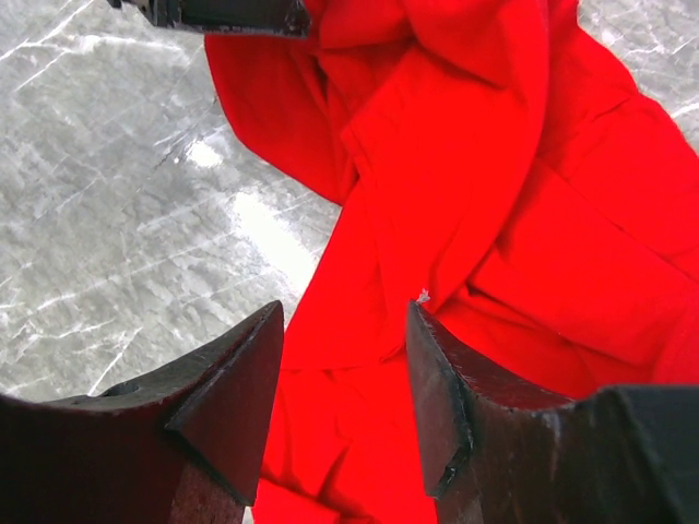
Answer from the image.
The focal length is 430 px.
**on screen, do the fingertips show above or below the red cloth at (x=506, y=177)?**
below

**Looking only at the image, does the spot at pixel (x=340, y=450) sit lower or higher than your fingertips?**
lower

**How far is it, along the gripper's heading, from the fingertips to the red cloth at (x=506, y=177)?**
about 94mm

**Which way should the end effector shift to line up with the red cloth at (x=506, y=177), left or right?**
right

